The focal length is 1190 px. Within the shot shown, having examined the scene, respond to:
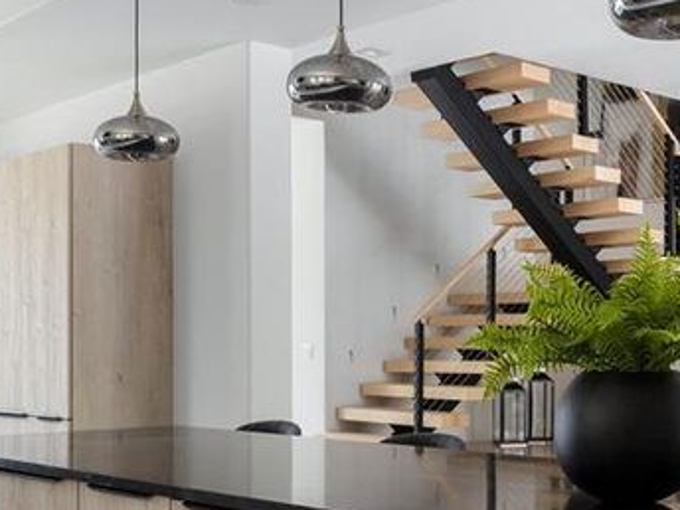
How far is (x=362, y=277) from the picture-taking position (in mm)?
9492

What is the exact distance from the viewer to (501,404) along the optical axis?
897cm

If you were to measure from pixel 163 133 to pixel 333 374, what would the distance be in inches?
200

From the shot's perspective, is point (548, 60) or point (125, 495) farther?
point (548, 60)

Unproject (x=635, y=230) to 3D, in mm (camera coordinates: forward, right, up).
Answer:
(8244, 2081, 174)

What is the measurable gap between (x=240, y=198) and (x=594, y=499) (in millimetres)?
3579

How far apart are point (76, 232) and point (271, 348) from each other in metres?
1.11

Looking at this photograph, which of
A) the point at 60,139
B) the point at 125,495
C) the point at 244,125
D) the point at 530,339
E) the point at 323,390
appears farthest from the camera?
the point at 323,390

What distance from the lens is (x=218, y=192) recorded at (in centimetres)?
592

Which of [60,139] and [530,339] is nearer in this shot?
[530,339]

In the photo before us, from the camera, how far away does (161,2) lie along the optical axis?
5099mm

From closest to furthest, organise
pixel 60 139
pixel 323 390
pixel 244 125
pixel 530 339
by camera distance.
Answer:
1. pixel 530 339
2. pixel 244 125
3. pixel 60 139
4. pixel 323 390

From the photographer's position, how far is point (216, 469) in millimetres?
2968

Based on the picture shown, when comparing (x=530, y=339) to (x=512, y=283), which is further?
(x=512, y=283)

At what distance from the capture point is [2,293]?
20.8 ft

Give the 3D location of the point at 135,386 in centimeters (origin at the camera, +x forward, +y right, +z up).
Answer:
(602, -102, -66)

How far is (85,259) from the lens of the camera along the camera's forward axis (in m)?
5.88

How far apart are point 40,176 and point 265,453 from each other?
3.17m

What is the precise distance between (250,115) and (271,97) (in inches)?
7.3

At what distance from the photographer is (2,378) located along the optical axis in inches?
250

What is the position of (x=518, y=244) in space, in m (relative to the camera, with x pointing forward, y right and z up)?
(8.91, 1.36, 0.08)

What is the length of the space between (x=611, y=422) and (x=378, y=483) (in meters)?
0.63

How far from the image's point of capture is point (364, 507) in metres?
2.29
